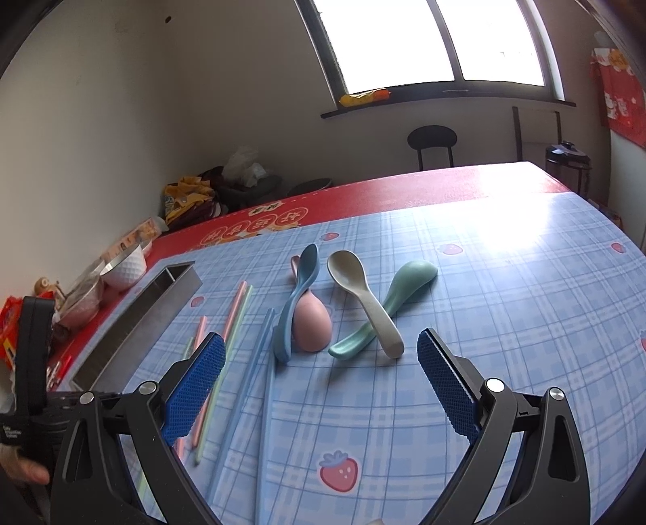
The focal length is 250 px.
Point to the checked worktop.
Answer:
[505, 323]

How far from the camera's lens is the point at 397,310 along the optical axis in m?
0.216

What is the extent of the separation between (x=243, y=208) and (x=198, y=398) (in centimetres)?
114.1

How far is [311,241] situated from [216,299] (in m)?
0.166

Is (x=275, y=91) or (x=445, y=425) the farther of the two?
(x=275, y=91)

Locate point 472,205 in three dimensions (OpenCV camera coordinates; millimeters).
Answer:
(240, -98, 327)

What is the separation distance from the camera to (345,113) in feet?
3.468

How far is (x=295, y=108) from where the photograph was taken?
3.559 ft

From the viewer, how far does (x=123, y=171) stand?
794 mm

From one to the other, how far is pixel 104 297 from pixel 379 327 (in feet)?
2.331

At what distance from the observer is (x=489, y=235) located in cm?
25.6

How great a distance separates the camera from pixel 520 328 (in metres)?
0.148

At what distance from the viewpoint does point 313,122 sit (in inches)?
43.90

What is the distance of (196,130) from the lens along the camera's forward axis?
1.223 m

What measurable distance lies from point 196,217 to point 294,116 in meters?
0.715

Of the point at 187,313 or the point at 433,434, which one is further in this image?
the point at 187,313

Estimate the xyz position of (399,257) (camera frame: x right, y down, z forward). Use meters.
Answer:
(0.093, -0.012, 0.280)

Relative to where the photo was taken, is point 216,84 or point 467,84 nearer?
point 467,84
